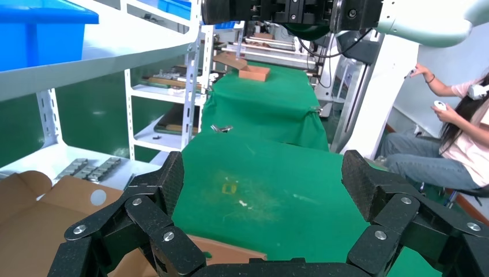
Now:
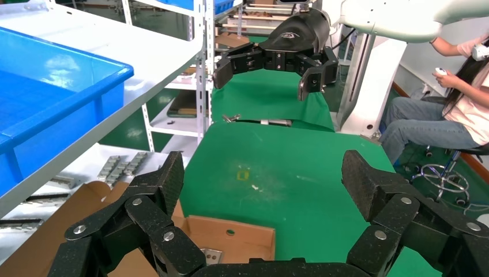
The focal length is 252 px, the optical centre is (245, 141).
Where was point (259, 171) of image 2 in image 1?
[249, 185]
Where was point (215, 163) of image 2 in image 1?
[197, 171]
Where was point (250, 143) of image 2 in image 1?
[241, 155]
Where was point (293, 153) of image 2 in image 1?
[289, 170]
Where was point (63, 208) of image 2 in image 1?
out of view
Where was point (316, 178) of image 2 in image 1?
[317, 199]
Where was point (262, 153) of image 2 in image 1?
[254, 167]
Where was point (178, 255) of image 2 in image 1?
on the gripper
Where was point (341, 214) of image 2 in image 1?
[348, 243]
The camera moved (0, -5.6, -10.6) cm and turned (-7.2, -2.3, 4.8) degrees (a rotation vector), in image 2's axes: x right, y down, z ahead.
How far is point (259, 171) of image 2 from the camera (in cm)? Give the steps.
Match in image 1: (249, 185)
Lens distortion: small
Without the rotation = (249, 185) rotated by (7.2, 2.3, -4.8) degrees = (261, 152)
Shift in y = 152 - 171 = -19 px
Pixels from centre = 152 - 141 = 11 px
Depth = (focal length · move down - pixels from centre · move ahead) / shift = (252 · (-5.6) - 11 · (-10.6)) / (-19) = (-1411.2 - (-116.6)) / (-19) = -1294.6 / (-19) = 68.1 cm
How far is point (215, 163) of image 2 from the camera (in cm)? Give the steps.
Match in image 1: (197, 171)
Lens distortion: small
Without the rotation = (197, 171) rotated by (7.2, 2.3, -4.8) degrees = (209, 143)
Shift in y = 143 - 163 = -20 px
Pixels from centre = 143 - 141 = 2 px
Depth = (focal length · move down - pixels from centre · move ahead) / shift = (252 · (-5.6) - 2 · (-10.6)) / (-20) = (-1411.2 - (-21.2)) / (-20) = -1390 / (-20) = 69.5 cm
